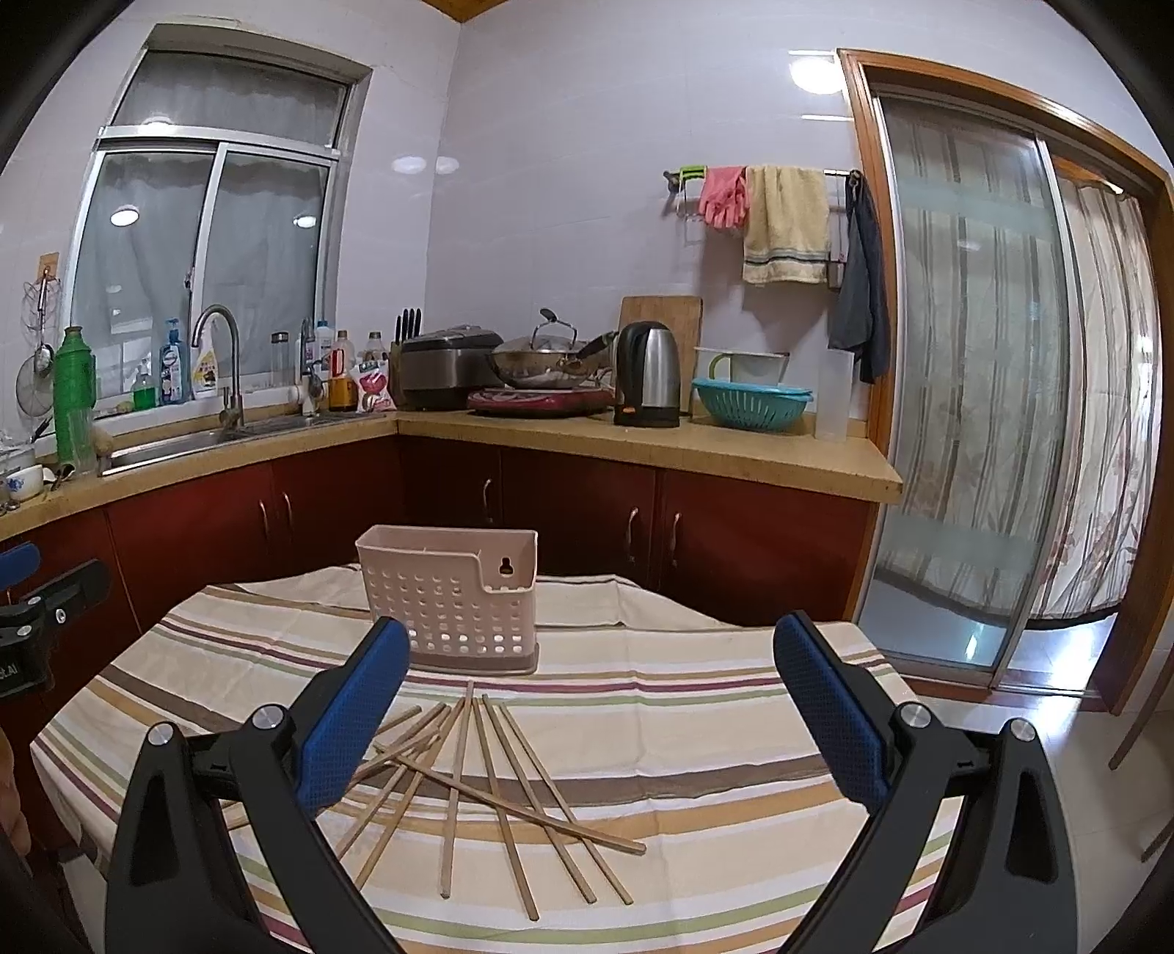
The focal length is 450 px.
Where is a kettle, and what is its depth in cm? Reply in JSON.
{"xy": [646, 346], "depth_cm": 88.7}
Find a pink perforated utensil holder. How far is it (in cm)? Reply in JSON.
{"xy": [458, 588], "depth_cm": 41.5}
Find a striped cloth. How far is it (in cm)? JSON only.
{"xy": [666, 726], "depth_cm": 37.8}
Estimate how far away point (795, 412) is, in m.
0.93
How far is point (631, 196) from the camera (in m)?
1.19
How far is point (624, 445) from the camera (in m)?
0.78
